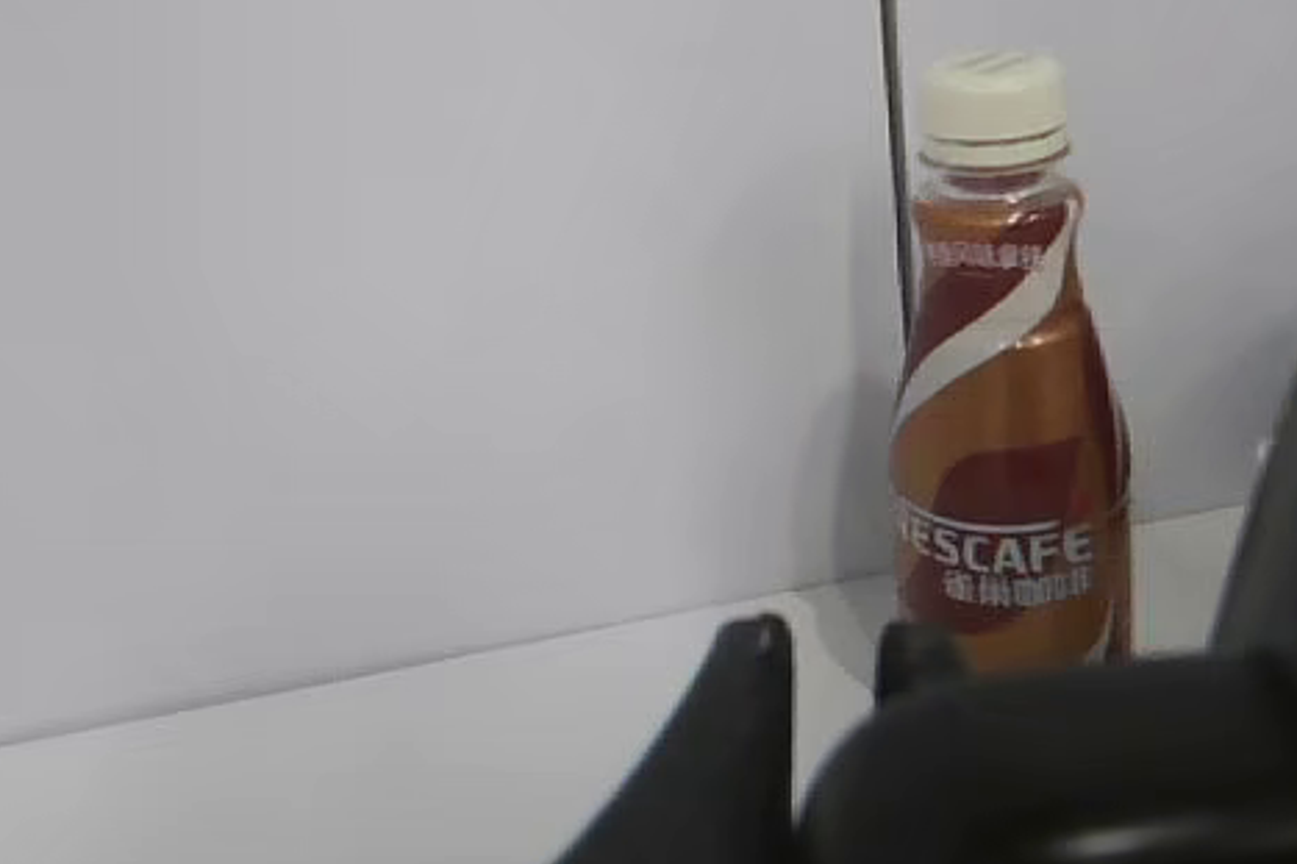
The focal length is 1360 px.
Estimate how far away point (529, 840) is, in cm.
31.7
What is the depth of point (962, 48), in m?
0.36
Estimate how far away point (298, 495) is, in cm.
36.1
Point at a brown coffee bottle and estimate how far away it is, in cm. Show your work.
Pixel: (1006, 420)
Endpoints: (906, 362), (1103, 362)
Span in the image = 1103 - 906 = 197 px
Real span ≈ 4.4 cm
Depth = focal length · real span / span in the image = 1360 · 4.4 / 197 = 30.4 cm
